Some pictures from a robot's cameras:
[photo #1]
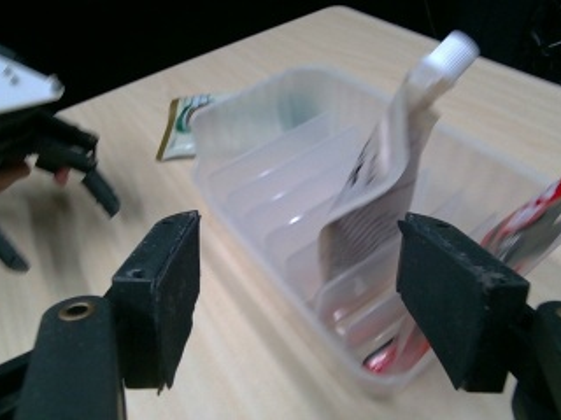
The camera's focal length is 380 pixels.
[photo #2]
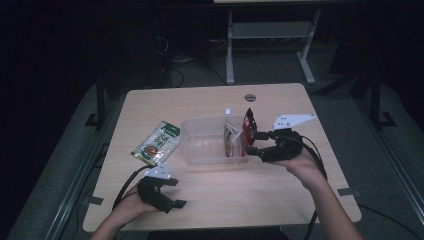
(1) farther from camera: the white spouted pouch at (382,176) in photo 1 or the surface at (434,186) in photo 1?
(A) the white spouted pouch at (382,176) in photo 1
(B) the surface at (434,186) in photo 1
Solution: B
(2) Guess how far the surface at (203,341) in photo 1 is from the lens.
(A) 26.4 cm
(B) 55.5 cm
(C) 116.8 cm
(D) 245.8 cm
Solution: A
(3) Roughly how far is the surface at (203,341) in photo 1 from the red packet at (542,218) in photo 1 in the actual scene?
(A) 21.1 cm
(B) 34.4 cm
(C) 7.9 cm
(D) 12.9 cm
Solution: A
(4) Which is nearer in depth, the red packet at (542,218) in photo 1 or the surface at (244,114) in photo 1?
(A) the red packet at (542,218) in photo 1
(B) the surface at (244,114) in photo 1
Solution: A
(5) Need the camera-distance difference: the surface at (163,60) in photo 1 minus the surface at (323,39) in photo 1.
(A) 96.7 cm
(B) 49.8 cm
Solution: B
